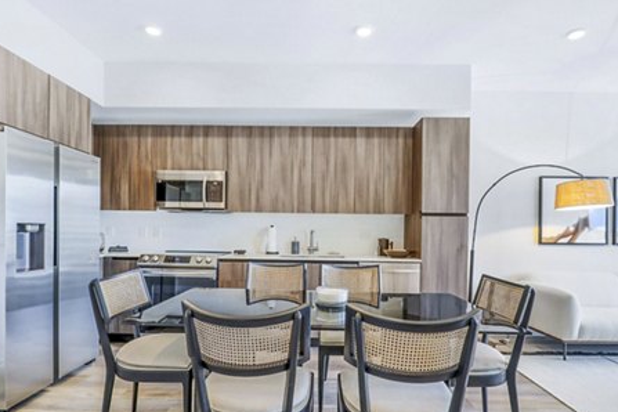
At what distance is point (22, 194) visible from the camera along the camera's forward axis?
8.26ft

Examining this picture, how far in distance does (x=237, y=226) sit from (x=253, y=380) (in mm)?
3047

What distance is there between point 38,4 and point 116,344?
2953 millimetres

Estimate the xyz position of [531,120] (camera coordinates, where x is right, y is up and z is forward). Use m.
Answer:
(2.57, 0.97, 4.60)

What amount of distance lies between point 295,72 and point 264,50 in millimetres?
403

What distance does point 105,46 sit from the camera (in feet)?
11.6

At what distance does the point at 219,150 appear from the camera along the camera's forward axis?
438 centimetres

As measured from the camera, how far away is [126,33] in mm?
3319

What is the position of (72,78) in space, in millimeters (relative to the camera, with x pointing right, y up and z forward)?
(-2029, 1089, 3413)

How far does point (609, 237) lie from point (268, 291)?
163 inches

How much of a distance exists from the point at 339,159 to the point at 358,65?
0.99 meters

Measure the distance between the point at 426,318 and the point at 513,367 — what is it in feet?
2.01

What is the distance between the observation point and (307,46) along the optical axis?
11.4 ft

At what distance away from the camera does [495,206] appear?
4549 mm

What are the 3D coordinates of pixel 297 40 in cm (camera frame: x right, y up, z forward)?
(-9, 138, 338)

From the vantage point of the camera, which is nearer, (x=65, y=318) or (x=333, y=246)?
(x=65, y=318)

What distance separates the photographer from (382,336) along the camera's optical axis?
140 centimetres

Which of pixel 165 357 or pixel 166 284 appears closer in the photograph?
pixel 165 357

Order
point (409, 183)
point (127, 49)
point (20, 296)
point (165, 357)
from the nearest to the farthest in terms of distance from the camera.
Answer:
point (165, 357) < point (20, 296) < point (127, 49) < point (409, 183)

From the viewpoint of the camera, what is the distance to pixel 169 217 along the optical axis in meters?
4.61

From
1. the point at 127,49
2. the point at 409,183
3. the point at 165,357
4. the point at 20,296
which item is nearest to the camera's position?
the point at 165,357

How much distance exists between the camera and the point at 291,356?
1.43 meters

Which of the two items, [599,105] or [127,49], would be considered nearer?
[127,49]
